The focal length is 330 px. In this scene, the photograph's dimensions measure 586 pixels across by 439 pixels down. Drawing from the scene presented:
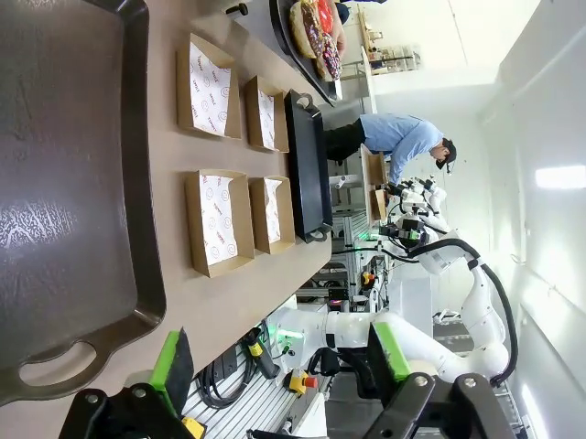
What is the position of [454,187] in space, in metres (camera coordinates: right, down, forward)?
(2.228, -0.510, 4.020)

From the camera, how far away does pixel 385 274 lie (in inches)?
117.78

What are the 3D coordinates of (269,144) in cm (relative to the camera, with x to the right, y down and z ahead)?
(-3.7, -17.4, 69.6)

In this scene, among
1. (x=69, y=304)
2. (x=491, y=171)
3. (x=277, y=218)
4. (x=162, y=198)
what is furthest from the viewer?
(x=491, y=171)

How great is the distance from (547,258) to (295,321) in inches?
118.66

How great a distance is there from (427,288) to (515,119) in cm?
231.0

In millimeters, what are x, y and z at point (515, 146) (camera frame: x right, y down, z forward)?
(2647, -920, 3130)

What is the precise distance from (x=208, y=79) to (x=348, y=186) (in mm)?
2456

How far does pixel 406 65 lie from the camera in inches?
157.71

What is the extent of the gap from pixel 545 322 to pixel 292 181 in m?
3.354

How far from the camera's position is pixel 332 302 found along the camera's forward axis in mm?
2723

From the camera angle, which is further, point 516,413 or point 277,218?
point 516,413

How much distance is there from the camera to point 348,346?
0.989 meters

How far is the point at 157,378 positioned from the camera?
0.096 metres

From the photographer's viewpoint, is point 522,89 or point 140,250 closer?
point 140,250

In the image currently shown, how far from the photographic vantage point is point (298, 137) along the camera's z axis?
0.850m

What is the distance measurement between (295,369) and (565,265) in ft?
8.964

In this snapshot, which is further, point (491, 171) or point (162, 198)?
point (491, 171)

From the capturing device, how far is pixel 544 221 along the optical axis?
103.76 inches

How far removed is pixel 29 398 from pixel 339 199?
9.669 ft

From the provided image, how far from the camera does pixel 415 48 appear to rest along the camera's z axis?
3.901 meters

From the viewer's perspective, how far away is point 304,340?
1.007 m

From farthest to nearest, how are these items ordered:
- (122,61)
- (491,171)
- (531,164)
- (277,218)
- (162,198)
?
(491,171) → (531,164) → (277,218) → (162,198) → (122,61)
